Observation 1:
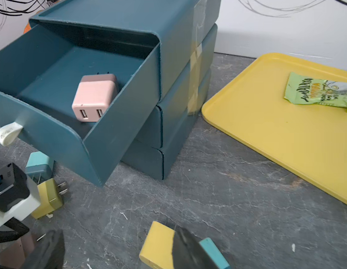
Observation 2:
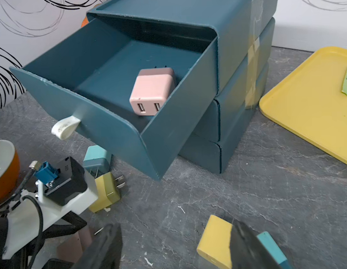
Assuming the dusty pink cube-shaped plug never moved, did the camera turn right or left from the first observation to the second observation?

left

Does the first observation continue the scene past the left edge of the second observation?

no

